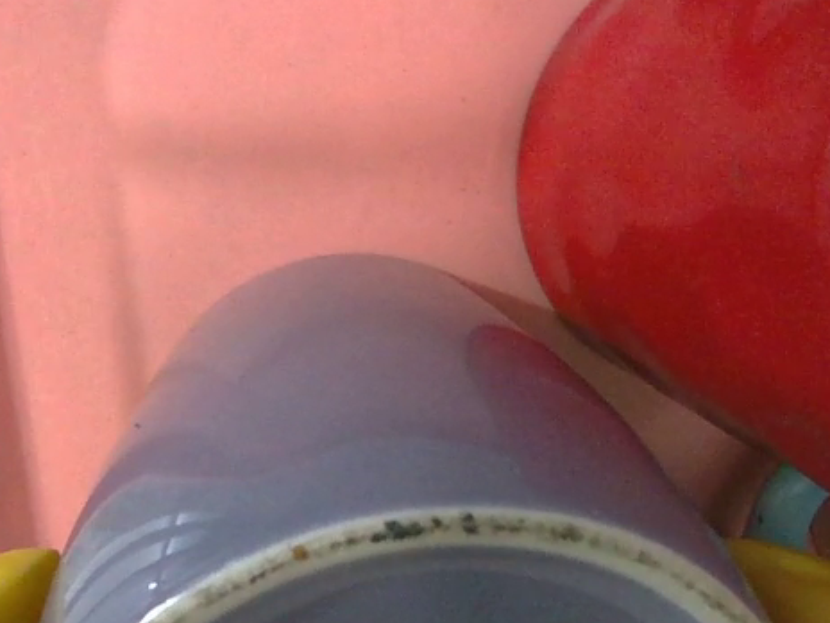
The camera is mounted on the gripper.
Seen from behind a backlit sign showing this photo, does the red mug at pixel column 748, row 187 appear to the right or left of the lilac-grey mug at pixel column 374, row 475?
Answer:
left
In a mirrored copy of the camera image, which side of the lilac-grey mug at pixel column 374, row 475 would the red mug at pixel column 748, row 187 appear on: right or left?
Answer:
left
